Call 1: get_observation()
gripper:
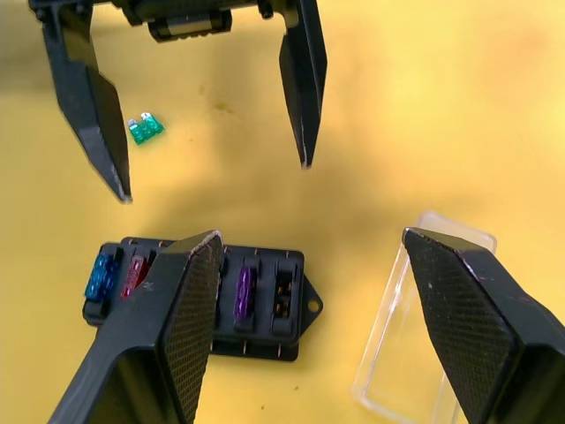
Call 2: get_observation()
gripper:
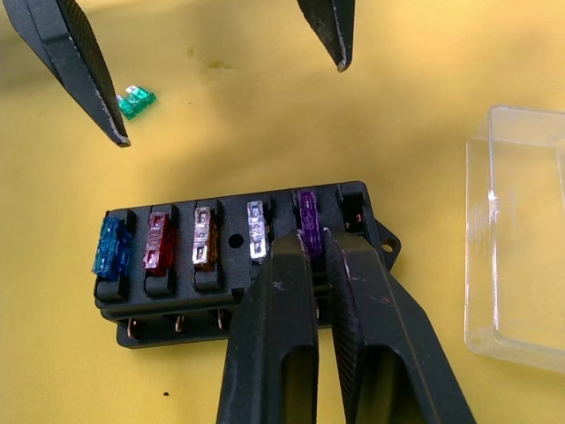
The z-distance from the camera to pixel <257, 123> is 16 cm.
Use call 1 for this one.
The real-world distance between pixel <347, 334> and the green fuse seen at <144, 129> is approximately 15 cm.
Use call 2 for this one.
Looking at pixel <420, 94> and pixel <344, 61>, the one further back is pixel <420, 94>.
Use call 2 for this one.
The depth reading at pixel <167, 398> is 11 cm.
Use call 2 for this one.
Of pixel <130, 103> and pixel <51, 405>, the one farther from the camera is pixel <130, 103>.
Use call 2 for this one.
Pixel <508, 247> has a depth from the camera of 12 cm.
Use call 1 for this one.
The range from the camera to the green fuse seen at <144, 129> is 20 cm.
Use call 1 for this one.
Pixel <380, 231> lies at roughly 18 cm from the camera.
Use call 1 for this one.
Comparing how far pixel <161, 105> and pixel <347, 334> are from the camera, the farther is pixel <161, 105>.
